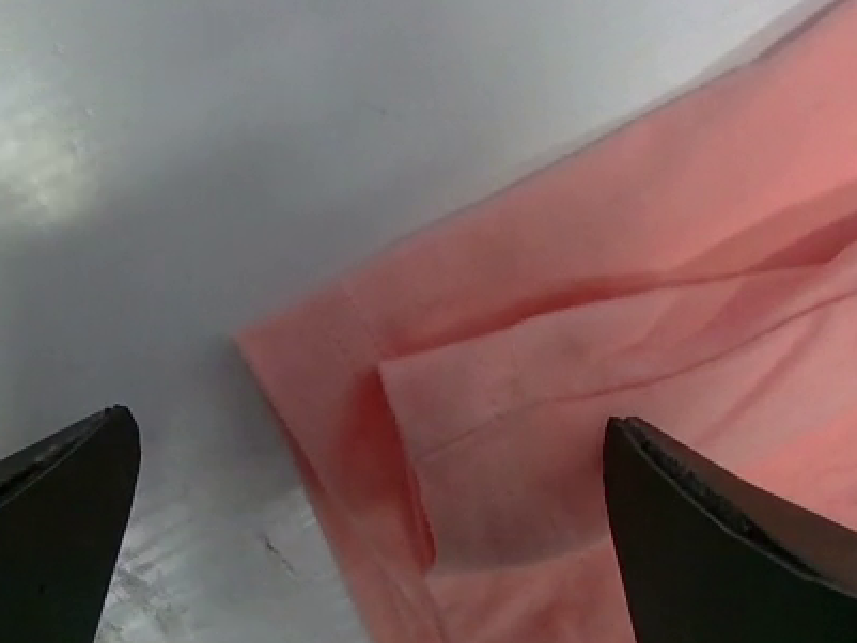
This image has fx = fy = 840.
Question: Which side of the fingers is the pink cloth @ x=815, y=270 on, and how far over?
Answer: 9.0 cm right

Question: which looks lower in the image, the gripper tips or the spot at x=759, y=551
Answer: the spot at x=759, y=551

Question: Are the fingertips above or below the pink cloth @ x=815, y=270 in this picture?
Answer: below

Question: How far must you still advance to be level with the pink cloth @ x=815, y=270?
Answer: 3.7 cm

